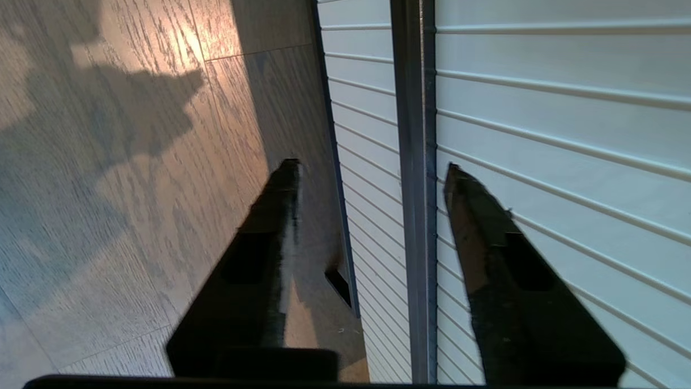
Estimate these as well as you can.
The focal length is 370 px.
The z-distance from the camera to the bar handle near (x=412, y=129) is 21.4 cm.
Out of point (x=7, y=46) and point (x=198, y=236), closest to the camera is point (x=7, y=46).
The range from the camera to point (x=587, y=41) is 12.7 cm.
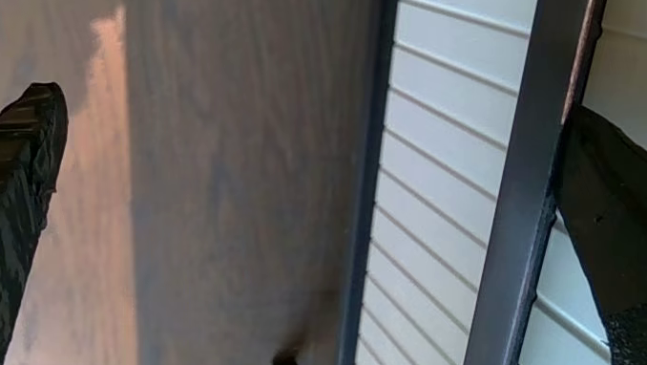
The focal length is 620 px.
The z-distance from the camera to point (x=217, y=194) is 41.4 cm.
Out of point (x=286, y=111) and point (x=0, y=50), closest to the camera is point (x=0, y=50).
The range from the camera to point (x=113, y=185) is 37.8 cm.
